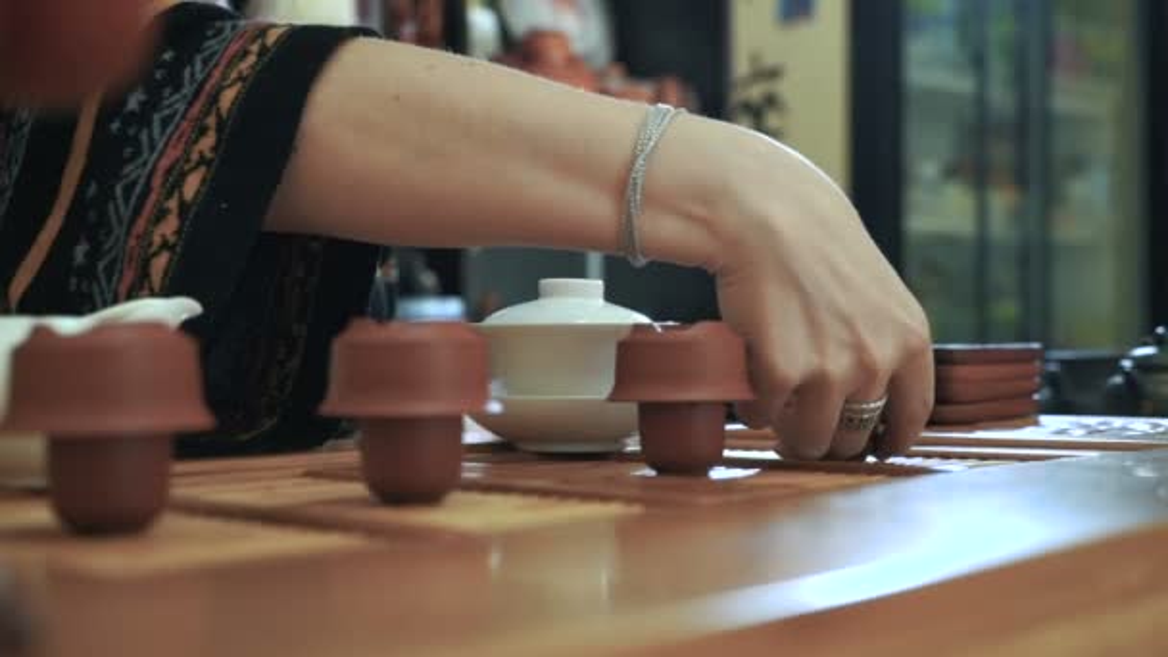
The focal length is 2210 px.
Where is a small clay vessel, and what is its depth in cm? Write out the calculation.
Pixel: (408, 402)
Endpoints: (406, 323), (413, 502)
Apparent span = sqrt((413 - 406)^2 + (502 - 323)^2) = 179 px
Physical span ≈ 6.6 cm
Distance from the camera = focal length * physical span / apparent span = 2210 * 6.6 / 179 = 81.5 cm
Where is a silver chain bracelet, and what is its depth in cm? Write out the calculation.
Pixel: (638, 175)
Endpoints: (629, 262), (657, 104)
Apparent span = sqrt((657 - 629)^2 + (262 - 104)^2) = 160 px
Physical span ≈ 7.5 cm
Distance from the camera = focal length * physical span / apparent span = 2210 * 7.5 / 160 = 103.6 cm
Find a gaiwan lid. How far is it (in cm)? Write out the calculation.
Pixel: (567, 306)
Endpoints: (483, 321), (648, 317)
Apparent span = sqrt((648 - 483)^2 + (321 - 317)^2) = 165 px
Physical span ≈ 8.2 cm
Distance from the camera = focal length * physical span / apparent span = 2210 * 8.2 / 165 = 109.8 cm
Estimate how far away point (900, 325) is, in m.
1.02
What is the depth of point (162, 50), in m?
1.07
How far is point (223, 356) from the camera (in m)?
1.12
